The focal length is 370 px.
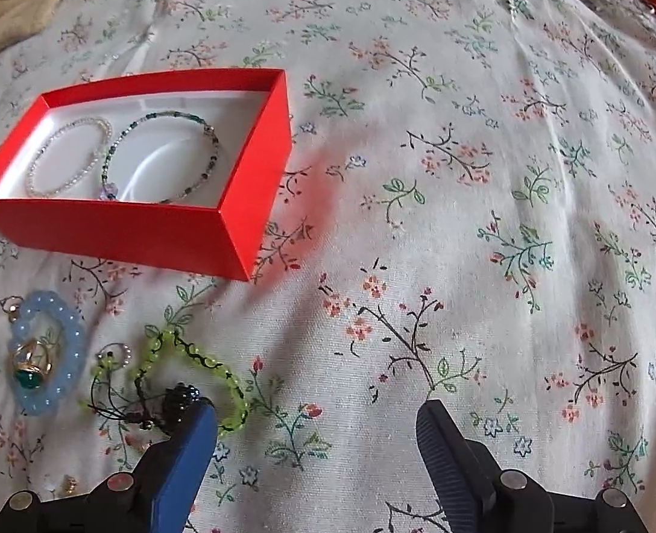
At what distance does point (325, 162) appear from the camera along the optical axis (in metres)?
0.209

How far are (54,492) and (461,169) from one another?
0.287 metres

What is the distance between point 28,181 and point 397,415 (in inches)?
9.71

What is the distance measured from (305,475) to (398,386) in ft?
0.181

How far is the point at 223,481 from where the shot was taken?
0.447ft

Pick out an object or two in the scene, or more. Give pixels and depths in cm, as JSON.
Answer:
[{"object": "floral bed sheet", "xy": [512, 267], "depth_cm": 17.5}, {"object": "open red cardboard box", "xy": [132, 219], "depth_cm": 13.9}]

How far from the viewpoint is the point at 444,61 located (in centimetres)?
24.7

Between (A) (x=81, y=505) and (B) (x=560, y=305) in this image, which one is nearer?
(A) (x=81, y=505)

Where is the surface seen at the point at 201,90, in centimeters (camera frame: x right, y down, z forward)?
(-6.9, -10.0, 18.1)

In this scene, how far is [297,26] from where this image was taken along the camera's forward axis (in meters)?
0.270

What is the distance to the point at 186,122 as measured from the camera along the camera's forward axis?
17.8 centimetres

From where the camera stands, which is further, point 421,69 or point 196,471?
point 421,69

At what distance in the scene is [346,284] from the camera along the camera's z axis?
16.9 cm

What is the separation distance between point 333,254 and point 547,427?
0.133 meters

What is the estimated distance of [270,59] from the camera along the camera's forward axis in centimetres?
25.3

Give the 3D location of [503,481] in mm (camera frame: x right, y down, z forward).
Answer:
(40, 47, 66)

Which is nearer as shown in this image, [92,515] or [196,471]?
[92,515]

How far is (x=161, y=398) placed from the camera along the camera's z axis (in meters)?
0.154
